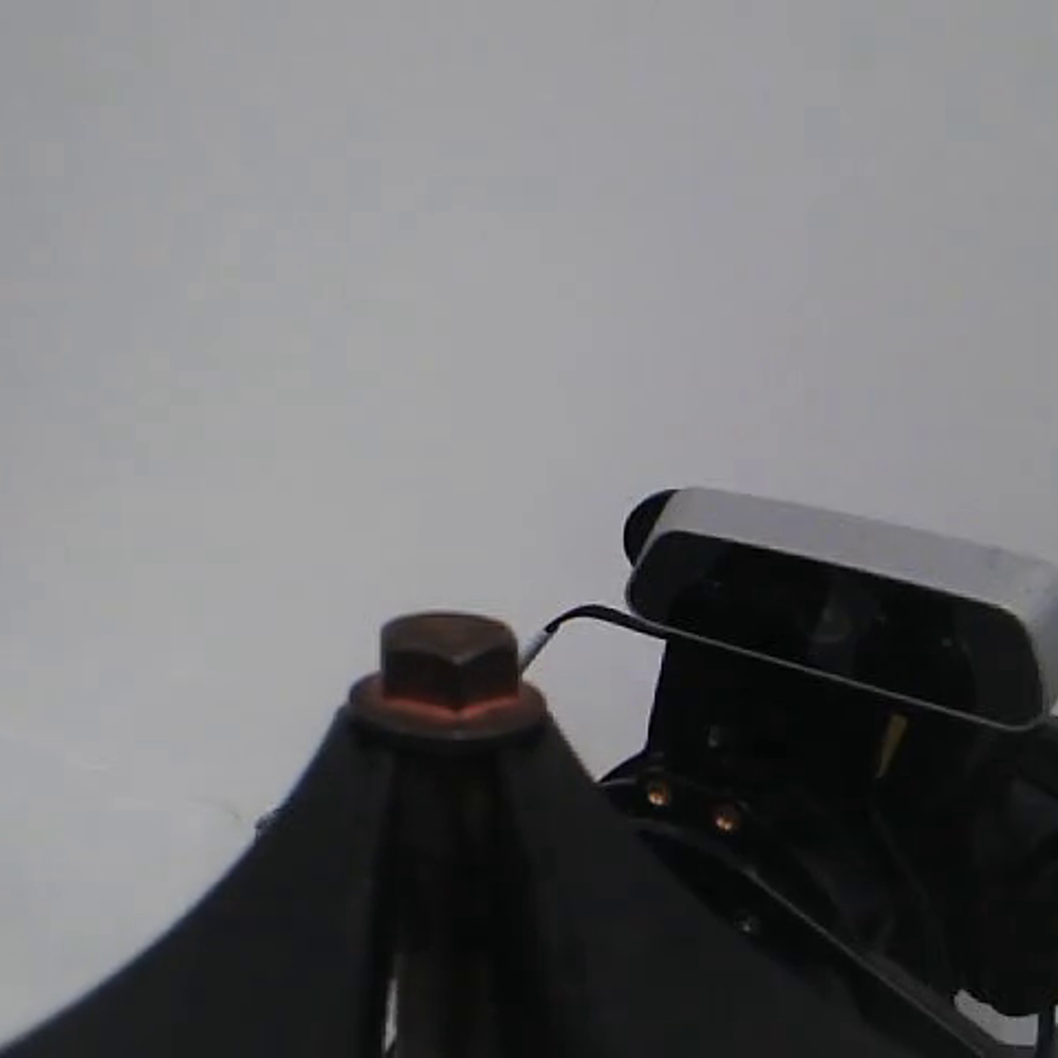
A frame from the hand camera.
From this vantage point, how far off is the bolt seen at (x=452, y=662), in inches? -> approx. 4.0 in
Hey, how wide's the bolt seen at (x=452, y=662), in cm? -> approx. 1.3 cm
